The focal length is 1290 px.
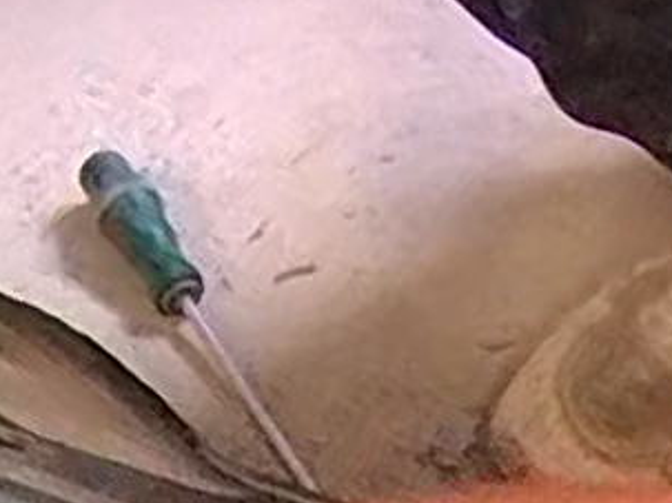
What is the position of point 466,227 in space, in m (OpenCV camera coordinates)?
(0.064, -0.012, 0.627)

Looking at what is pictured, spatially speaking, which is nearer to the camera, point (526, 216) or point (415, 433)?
point (415, 433)

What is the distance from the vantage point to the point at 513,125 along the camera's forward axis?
679 millimetres

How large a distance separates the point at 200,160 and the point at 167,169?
0.058 feet

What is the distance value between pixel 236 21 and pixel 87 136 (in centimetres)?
12.4

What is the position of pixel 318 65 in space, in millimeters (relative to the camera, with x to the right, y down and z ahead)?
(-10, -104, 725)

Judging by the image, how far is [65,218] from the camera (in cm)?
64.2

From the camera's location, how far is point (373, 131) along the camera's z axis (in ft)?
2.23

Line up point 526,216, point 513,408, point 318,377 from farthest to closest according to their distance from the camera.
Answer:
point 526,216
point 318,377
point 513,408

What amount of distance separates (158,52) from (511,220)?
242mm

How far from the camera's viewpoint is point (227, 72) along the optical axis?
72.9 centimetres

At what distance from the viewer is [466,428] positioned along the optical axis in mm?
543

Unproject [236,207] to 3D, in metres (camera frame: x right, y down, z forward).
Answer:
(-0.049, -0.022, 0.641)

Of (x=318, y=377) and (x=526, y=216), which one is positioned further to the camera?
(x=526, y=216)

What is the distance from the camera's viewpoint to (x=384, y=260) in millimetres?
615

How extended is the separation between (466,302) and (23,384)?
0.975 ft

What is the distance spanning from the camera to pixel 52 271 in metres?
0.61

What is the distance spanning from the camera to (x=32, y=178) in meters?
0.67

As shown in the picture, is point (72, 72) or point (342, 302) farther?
point (72, 72)

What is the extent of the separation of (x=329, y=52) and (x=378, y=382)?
239mm

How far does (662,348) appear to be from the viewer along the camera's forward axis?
489mm

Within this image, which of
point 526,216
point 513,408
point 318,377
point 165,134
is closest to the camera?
point 513,408

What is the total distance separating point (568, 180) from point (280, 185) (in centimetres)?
14.5
